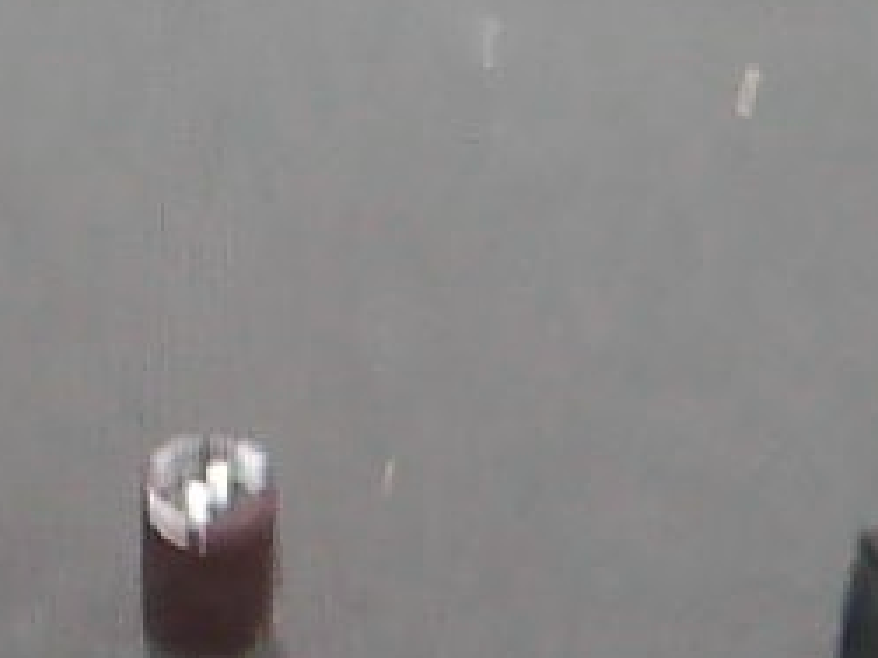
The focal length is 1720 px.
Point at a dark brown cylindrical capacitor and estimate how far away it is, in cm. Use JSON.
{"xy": [211, 495], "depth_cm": 39.4}
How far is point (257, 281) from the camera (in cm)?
53.0
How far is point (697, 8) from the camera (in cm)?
69.9
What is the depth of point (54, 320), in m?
0.511
